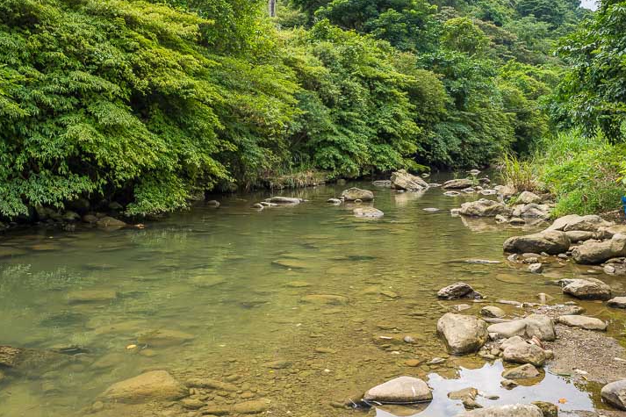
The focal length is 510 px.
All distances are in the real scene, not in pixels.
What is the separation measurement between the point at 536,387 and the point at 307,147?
17.8 m

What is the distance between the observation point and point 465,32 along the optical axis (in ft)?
111

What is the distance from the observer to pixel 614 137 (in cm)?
929

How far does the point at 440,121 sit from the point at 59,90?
2419 cm

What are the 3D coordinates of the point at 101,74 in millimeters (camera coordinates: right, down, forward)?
(-4426, -2805, 10051)

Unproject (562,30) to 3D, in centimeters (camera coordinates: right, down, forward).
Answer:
(2576, -1876, 5540)

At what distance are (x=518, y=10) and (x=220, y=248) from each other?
63231 mm

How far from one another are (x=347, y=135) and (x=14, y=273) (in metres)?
16.8

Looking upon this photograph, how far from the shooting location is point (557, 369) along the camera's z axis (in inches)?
167

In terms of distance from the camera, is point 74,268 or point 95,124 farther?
point 95,124

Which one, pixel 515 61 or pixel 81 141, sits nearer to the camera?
pixel 81 141

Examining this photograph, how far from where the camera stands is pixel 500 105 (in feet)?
111

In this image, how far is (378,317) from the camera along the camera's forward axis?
5.37 meters

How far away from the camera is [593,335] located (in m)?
4.93

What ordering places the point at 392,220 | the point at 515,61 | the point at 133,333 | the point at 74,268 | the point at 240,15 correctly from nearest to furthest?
the point at 133,333 < the point at 74,268 < the point at 392,220 < the point at 240,15 < the point at 515,61

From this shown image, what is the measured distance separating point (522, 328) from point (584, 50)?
6964 mm

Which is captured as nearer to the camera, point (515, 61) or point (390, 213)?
point (390, 213)

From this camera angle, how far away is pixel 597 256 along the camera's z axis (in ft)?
25.0

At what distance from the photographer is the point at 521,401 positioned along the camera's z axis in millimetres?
3640

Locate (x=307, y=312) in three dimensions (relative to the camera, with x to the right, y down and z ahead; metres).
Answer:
(-0.08, 1.09, 5.45)

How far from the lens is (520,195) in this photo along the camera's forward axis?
14752 millimetres

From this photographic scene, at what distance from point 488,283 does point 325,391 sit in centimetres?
366

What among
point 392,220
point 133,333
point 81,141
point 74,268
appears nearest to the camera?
point 133,333
